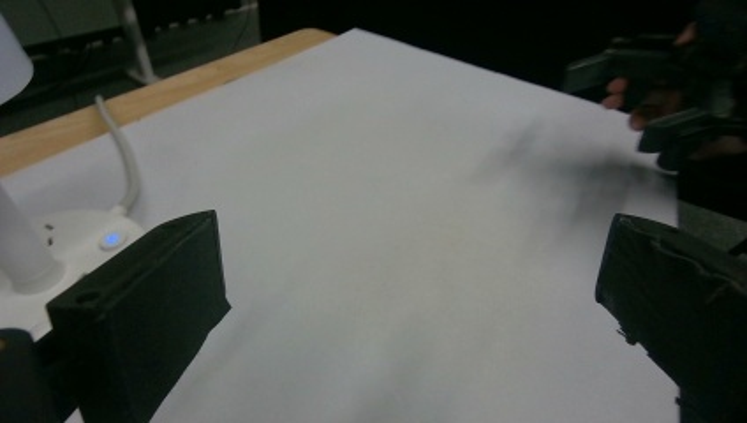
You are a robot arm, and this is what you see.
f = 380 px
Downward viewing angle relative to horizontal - 43 deg
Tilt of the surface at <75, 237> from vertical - 88 deg
